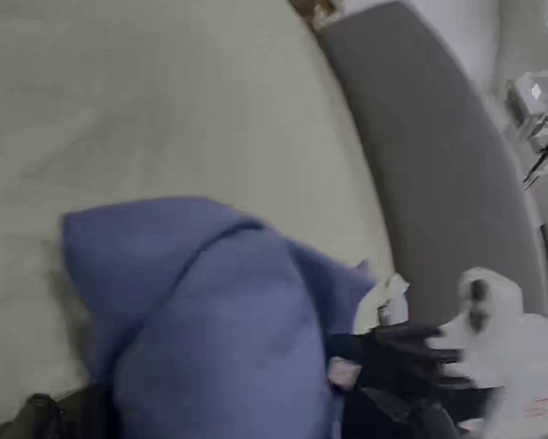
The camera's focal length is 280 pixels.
* **the point at (318, 64) z distance from camera:** 82.5 cm
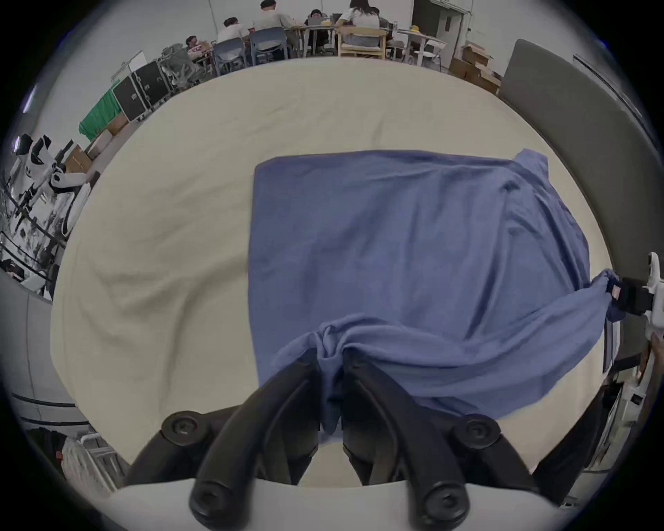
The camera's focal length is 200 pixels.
* **the point at (433, 181) z distance from camera:** 22.5 cm
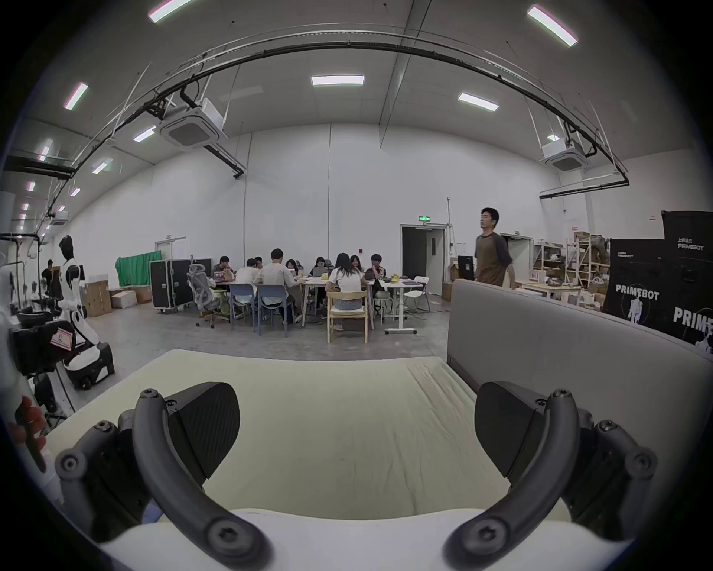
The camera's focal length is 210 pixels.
* **the point at (241, 132) z distance from camera:** 503.6 cm
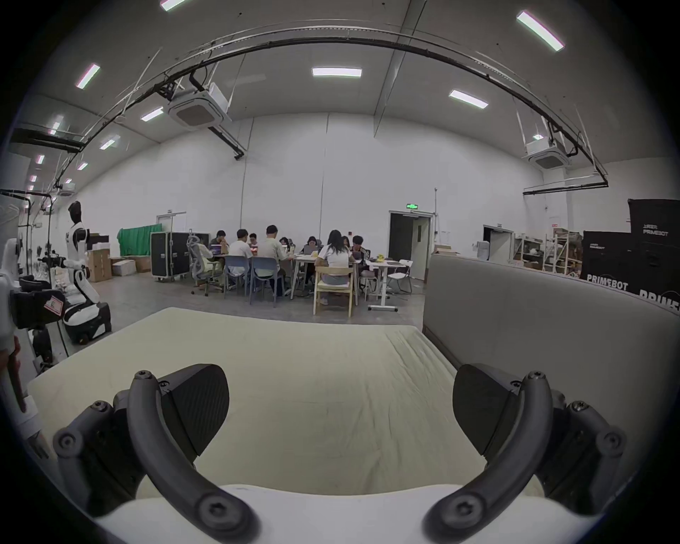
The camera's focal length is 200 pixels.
* **the point at (455, 360) z distance from camera:** 80.7 cm
